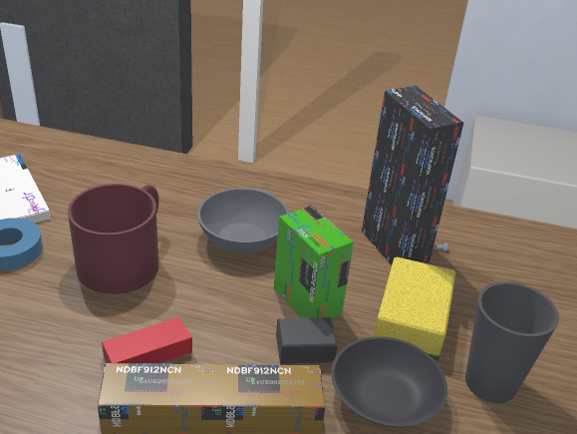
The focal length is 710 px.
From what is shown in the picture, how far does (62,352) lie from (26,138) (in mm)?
419

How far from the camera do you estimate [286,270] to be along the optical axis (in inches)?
28.67

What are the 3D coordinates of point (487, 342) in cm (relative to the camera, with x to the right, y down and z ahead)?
(17.1, 10.8, 62.2)

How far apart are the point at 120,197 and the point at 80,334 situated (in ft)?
0.53

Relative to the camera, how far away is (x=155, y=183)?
91.1cm

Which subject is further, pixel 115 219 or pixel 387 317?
pixel 115 219

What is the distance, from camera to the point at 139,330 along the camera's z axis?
2.203ft

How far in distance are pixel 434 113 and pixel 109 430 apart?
0.43m

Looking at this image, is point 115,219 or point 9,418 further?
point 115,219

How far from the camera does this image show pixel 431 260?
823 millimetres

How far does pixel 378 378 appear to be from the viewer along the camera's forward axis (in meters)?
0.67

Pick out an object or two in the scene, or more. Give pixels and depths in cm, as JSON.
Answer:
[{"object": "block", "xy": [149, 344], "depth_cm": 65.8}, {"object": "box", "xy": [312, 263], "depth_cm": 68.0}, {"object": "mug", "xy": [115, 251], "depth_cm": 70.7}, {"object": "bowl", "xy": [389, 381], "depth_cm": 66.8}]

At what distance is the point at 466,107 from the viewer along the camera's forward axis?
2.01m

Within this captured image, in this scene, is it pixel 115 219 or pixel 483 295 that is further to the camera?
pixel 115 219

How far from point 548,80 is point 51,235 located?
4.947ft

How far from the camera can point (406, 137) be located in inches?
28.75

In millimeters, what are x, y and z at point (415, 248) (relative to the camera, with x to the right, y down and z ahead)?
(137, 35, 783)

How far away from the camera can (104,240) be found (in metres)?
0.70
